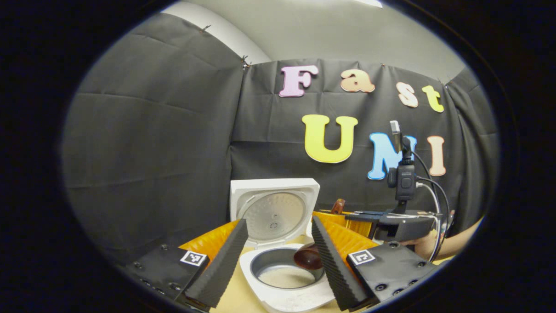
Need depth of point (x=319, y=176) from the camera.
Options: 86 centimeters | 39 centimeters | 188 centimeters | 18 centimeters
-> 86 centimeters
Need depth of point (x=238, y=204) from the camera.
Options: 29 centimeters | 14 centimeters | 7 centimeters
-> 29 centimeters
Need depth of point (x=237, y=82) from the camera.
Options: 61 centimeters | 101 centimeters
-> 101 centimeters
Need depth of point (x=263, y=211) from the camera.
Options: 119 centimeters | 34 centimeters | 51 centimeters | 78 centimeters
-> 34 centimeters
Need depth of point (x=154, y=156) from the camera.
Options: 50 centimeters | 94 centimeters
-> 50 centimeters
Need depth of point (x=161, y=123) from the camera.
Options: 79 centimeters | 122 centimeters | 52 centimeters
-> 52 centimeters
